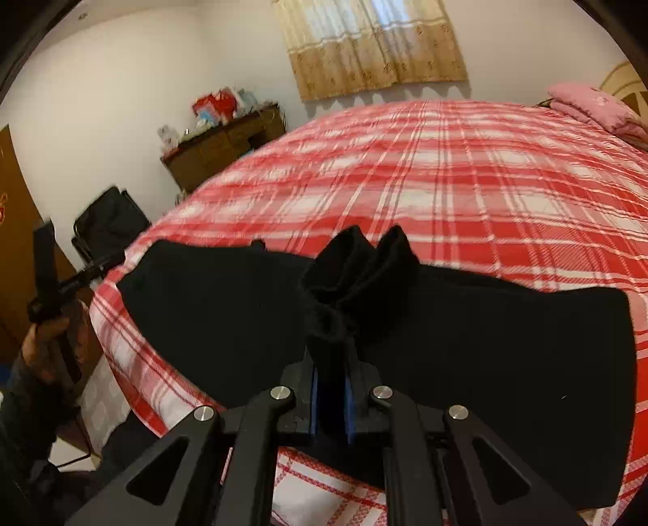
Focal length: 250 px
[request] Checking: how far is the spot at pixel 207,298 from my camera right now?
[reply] 23.2 cm
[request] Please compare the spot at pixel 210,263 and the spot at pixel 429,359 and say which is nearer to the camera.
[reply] The spot at pixel 429,359
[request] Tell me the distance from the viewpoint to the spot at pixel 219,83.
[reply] 183.1 cm
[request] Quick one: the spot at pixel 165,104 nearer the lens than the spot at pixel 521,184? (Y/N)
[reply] N
